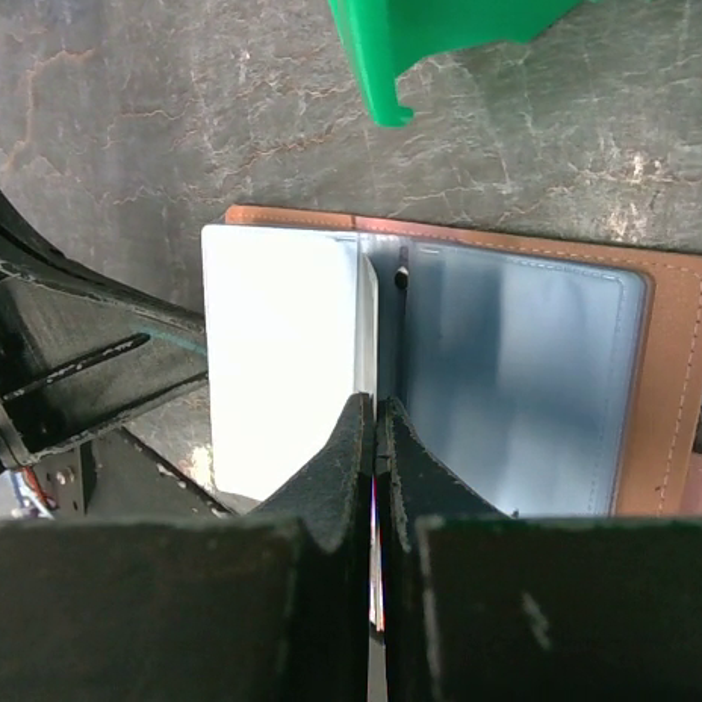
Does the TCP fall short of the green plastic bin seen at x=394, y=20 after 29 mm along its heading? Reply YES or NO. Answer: NO
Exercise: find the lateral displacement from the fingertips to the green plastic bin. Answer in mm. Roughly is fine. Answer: 4 mm to the right, roughly.
